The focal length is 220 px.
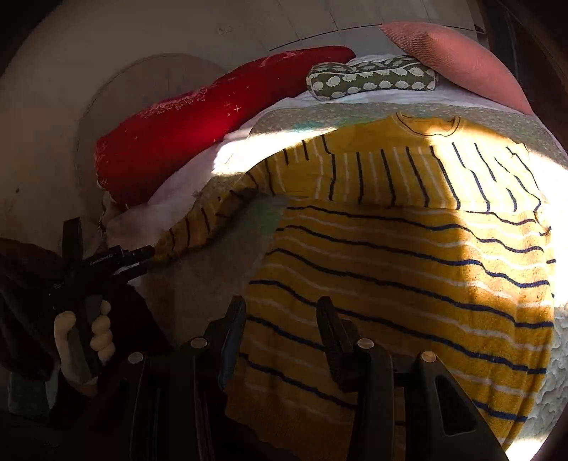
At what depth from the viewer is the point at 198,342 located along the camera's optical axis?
7.5 centimetres

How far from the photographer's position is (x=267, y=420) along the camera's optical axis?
0.477ft

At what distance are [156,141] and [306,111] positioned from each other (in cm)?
47.5

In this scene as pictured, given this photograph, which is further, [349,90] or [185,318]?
[349,90]

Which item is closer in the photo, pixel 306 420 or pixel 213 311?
pixel 306 420

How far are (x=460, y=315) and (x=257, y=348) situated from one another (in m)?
0.192

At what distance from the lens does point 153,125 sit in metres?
0.554

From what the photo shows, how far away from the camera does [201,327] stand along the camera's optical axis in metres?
0.253

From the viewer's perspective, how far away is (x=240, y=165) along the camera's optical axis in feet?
1.587

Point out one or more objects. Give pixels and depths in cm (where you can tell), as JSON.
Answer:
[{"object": "light glove", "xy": [102, 341]}, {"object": "yellow striped sweater", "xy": [408, 276], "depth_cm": 18.3}, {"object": "pink ribbed pillow", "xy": [457, 60]}, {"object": "long red cushion", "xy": [213, 117], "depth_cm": 60.5}]

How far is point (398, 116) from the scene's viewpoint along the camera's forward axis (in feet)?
1.067

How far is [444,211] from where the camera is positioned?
7.91 inches

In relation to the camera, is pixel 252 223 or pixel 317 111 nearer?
pixel 252 223

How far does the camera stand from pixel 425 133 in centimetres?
28.5

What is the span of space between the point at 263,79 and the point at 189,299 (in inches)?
29.29

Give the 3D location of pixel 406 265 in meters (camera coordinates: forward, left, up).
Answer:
(0.191, -0.126, -0.021)

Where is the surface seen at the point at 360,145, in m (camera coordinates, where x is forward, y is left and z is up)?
(0.340, -0.142, 0.175)

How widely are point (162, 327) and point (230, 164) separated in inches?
15.75
